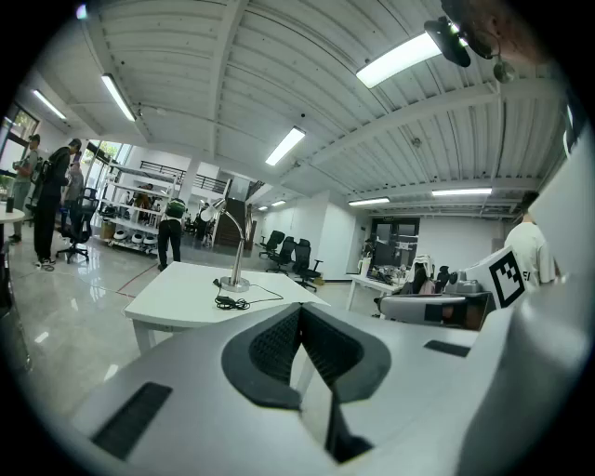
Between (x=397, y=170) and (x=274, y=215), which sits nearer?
(x=397, y=170)

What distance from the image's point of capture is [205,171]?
13.827ft

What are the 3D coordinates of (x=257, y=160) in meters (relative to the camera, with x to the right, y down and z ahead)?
(-1.112, -2.023, 3.380)

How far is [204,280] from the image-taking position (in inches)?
24.24

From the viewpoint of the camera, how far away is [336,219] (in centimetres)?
432.7

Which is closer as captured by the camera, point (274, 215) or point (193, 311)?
point (193, 311)

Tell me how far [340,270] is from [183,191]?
16.839ft

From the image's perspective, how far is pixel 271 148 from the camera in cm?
278.6

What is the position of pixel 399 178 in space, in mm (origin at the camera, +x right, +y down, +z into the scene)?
(2384, -1368, 2784)

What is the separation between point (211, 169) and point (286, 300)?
5502 mm

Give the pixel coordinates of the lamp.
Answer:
[241, 258]

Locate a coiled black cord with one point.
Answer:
(227, 301)

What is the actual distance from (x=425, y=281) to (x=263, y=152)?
389.2 cm

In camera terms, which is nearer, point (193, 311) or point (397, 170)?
point (193, 311)

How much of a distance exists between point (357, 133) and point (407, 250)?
13.074ft

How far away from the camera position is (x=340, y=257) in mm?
4459

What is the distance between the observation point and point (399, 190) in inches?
120.73

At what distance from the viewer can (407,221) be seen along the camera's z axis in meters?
4.06

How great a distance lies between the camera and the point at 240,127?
2.20 meters
